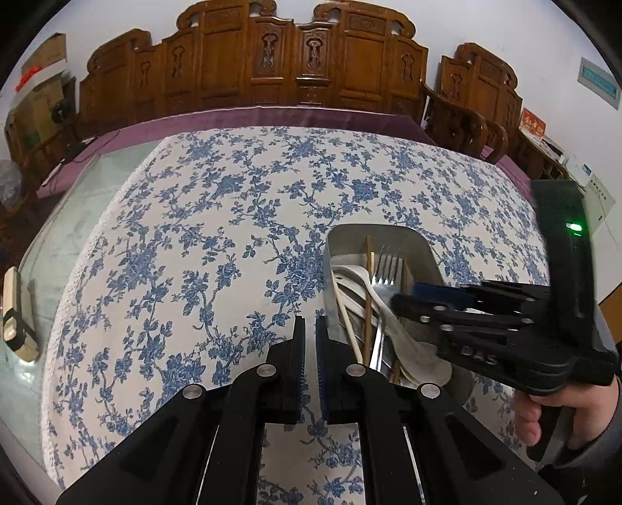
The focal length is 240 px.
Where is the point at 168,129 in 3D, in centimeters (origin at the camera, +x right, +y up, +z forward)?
(-63.5, 60.6, 80.5)

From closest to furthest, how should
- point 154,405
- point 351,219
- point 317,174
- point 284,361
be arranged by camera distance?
point 284,361, point 154,405, point 351,219, point 317,174

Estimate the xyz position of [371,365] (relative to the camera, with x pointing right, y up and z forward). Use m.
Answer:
(0.058, -0.096, 0.207)

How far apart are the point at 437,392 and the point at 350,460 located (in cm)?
17.2

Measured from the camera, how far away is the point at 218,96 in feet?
3.026

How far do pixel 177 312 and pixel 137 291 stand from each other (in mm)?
72

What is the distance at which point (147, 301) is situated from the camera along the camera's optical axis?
0.787 ft

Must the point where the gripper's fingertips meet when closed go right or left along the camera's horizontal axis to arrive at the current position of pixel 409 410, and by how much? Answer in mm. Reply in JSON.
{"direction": "right", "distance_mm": 33}

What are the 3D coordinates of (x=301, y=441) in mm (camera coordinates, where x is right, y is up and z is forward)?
(-9, -161, 174)

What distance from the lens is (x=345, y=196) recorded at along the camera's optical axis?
37.7 cm

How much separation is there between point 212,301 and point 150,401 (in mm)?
136

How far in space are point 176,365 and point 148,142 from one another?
62.1 centimetres

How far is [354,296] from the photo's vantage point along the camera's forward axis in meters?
0.250

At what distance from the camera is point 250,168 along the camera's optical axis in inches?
16.14

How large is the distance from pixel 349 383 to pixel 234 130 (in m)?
0.617

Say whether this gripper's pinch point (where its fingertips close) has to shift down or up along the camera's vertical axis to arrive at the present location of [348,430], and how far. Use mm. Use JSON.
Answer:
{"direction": "down", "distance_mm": 121}

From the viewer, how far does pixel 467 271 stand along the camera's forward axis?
30.7 centimetres

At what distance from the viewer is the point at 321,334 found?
0.106m

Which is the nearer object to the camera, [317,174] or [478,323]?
[478,323]

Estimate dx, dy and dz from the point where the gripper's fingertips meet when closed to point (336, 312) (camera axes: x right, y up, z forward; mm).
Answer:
(27, -14, 111)

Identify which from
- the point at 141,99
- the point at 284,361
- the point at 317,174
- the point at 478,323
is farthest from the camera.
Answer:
the point at 141,99

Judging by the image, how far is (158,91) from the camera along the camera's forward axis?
835mm

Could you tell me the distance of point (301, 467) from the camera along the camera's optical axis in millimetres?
158

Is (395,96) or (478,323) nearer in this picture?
(478,323)

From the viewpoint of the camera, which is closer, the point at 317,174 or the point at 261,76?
the point at 317,174

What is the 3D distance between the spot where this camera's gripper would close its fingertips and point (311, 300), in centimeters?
13.3

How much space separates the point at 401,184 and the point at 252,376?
43.8cm
